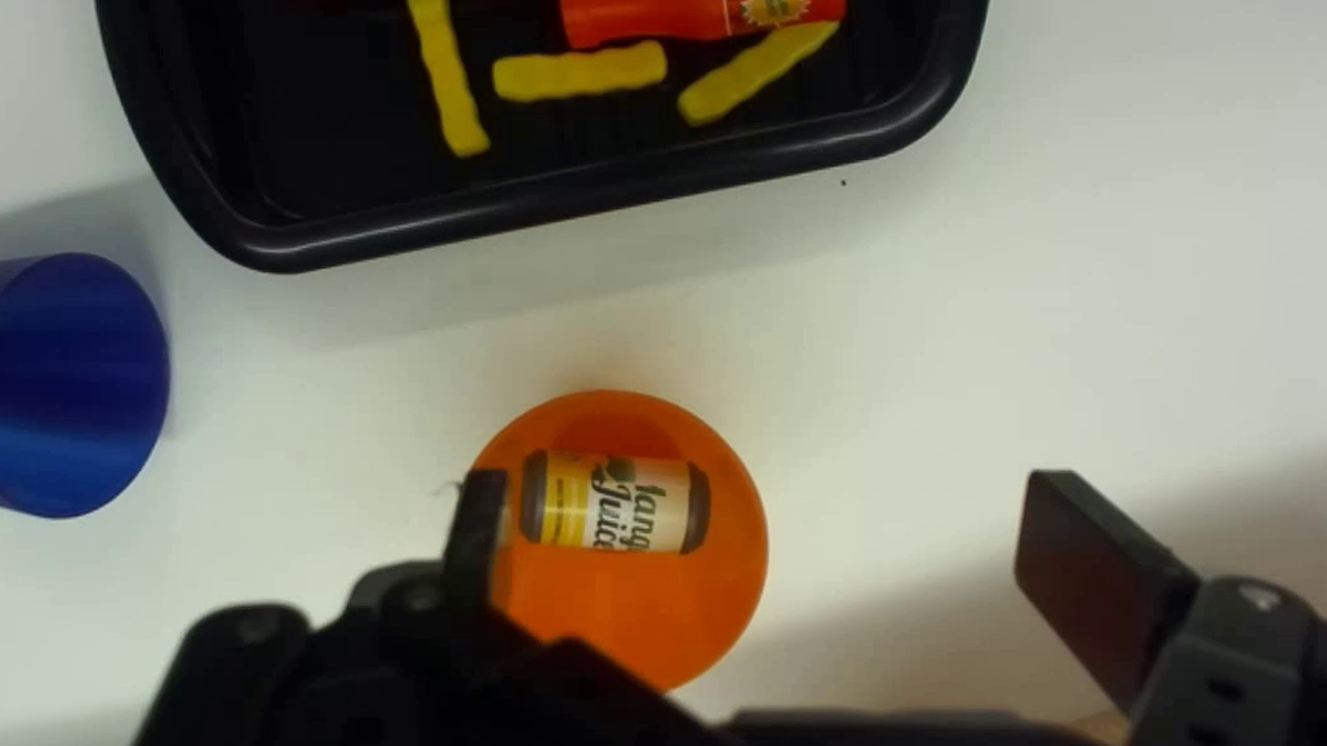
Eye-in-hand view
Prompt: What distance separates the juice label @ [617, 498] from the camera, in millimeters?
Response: 249

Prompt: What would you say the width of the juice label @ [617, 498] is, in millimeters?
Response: 24

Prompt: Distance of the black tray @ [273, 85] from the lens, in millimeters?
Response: 301

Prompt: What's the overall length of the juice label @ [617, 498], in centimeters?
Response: 3.8

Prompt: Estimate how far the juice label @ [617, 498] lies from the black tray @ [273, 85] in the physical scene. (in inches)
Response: 6.8

